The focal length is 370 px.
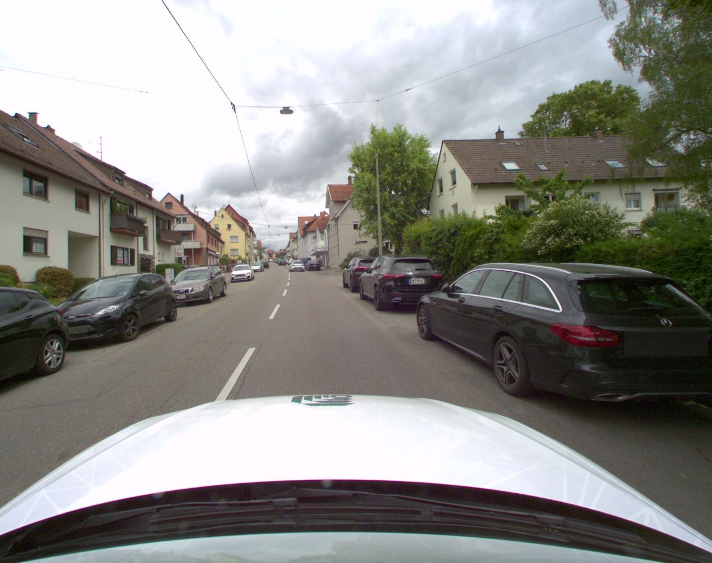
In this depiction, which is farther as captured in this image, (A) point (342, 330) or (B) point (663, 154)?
(B) point (663, 154)

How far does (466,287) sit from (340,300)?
762 cm

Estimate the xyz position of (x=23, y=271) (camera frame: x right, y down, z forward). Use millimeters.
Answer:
(-14950, -417, 15172)

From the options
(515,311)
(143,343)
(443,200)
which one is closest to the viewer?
(515,311)

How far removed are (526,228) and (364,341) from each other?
23.8 ft

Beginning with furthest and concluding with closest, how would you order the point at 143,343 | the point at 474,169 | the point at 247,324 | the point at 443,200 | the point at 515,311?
the point at 443,200 > the point at 474,169 > the point at 247,324 > the point at 143,343 > the point at 515,311

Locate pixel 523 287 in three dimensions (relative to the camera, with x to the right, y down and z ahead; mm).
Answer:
(1864, 52, 4433)

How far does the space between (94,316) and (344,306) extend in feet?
21.7

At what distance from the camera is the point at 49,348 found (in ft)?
17.5

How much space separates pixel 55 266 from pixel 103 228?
208 inches

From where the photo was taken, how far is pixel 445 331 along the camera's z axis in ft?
20.5

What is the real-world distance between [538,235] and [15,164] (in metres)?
20.6

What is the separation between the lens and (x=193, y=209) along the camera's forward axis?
64.3 m

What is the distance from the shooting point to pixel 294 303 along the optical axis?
40.0ft

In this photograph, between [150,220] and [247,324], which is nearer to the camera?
[247,324]

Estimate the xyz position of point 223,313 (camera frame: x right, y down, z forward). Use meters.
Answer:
(-3.93, 0.91, 10.67)

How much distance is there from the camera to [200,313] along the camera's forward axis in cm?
1114

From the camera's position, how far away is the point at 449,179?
31.2 metres

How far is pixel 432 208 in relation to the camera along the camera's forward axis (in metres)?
35.3

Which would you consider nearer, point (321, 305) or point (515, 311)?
point (515, 311)

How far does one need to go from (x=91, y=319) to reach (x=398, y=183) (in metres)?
29.8

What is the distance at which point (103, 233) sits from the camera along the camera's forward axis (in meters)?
21.7

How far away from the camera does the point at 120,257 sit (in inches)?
959
